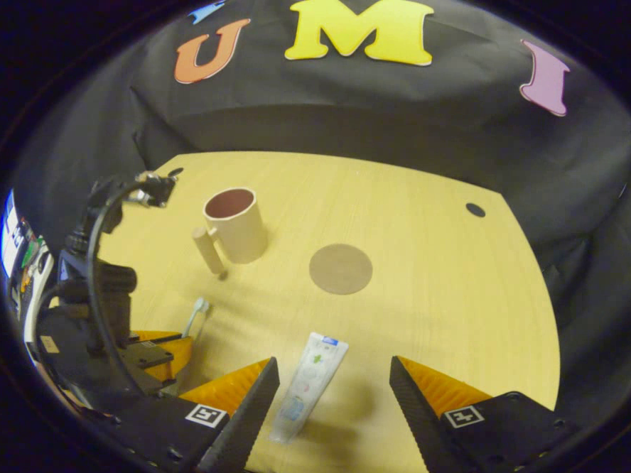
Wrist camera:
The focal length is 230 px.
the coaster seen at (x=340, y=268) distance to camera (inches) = 13
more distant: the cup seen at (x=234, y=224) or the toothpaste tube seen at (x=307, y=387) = cup
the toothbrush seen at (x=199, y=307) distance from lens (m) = 0.25
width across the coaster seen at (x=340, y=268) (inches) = 4
